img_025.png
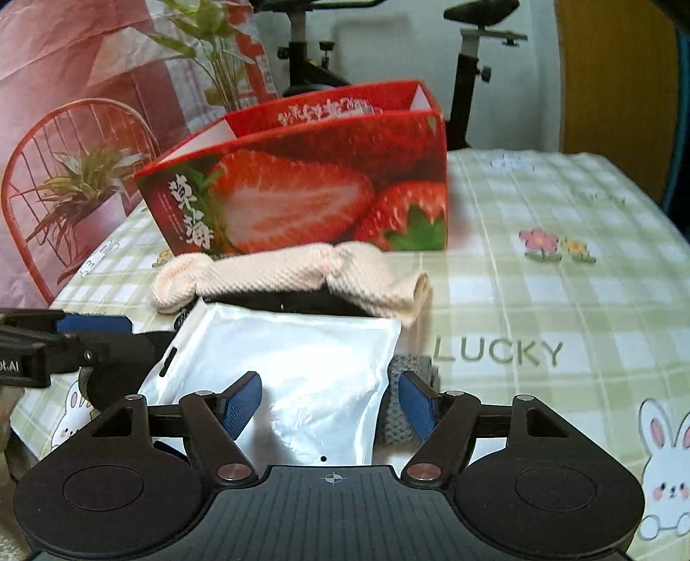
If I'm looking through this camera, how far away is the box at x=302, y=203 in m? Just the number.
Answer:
0.269
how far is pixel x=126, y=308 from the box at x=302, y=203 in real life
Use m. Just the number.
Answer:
0.246
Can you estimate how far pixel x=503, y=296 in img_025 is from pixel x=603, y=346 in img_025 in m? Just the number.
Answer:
0.091
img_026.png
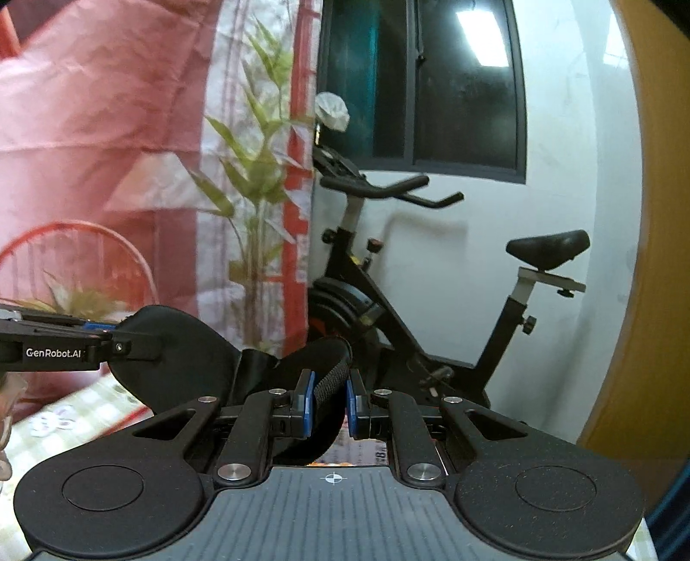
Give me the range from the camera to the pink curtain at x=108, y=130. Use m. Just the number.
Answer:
0.433
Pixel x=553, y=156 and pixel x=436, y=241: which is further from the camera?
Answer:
pixel x=436, y=241
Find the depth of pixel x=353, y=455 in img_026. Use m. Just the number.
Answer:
0.342
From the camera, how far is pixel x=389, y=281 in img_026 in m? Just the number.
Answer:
1.275
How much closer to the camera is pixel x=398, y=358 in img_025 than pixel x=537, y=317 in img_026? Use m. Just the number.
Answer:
0.815
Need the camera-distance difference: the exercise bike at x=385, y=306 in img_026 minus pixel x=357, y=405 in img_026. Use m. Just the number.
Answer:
0.908
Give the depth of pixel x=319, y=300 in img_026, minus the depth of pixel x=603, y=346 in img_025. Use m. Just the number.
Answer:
0.947
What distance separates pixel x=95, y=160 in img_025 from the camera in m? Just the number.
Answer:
0.502
